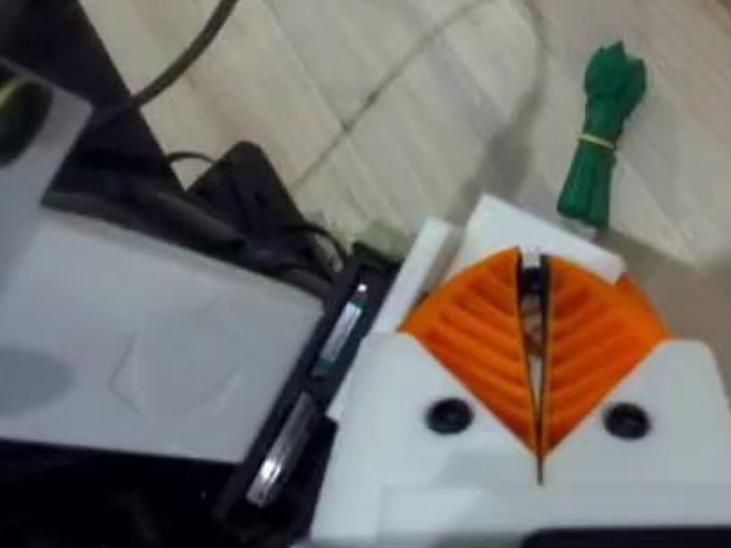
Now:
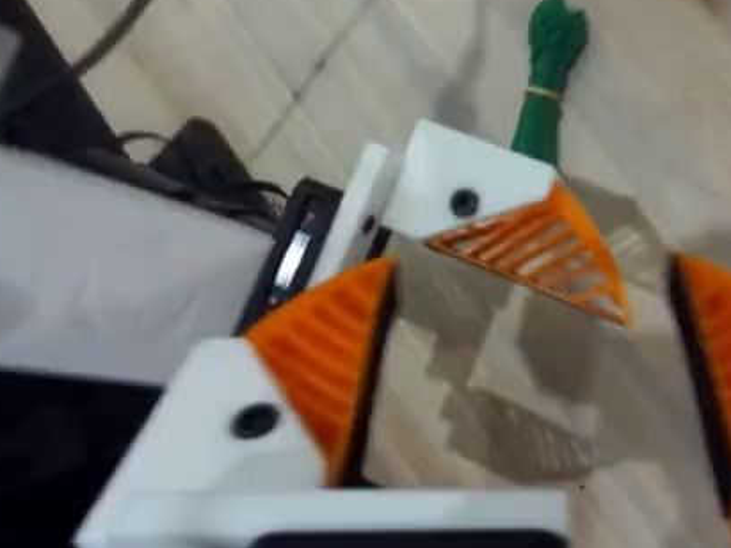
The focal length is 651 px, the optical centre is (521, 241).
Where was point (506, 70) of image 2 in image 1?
[560, 111]
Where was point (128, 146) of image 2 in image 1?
[176, 164]
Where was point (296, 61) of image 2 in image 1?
[347, 92]
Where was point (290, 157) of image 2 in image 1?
[337, 188]
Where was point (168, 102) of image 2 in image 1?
[217, 124]
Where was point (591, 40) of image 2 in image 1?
[648, 87]
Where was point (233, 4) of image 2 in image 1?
[290, 34]
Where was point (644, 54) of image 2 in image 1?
[705, 107]
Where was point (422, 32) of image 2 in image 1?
[477, 72]
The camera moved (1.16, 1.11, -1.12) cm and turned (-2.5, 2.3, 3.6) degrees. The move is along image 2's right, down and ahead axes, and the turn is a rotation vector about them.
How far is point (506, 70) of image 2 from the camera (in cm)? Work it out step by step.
In image 1: (560, 111)
Lens distortion: small
With the camera's turn undone = (560, 111) rotated by (2.5, -2.3, -3.6) degrees = (525, 80)
Disparity in x = 525 − 506 = 19 px
Pixels from centre = 525 − 521 = 4 px
Depth = (focal length × move right − pixels from centre × move ahead) / disparity = (651 × 1.16 − 4 × (-1.12)) / 19 = (755.16 − (-4.48)) / 19 = 759.64 / 19 = 40.0 cm
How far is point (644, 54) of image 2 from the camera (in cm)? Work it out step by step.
In image 1: (705, 107)
Lens distortion: small
With the camera's turn undone = (705, 107) rotated by (2.5, -2.3, -3.6) degrees = (669, 68)
Disparity in x = 669 − 644 = 25 px
Pixels from centre = 669 − 521 = 148 px
Depth = (focal length × move right − pixels from centre × move ahead) / disparity = (651 × 1.16 − 148 × (-1.12)) / 25 = (755.16 − (-165.76)) / 25 = 920.92 / 25 = 36.8 cm
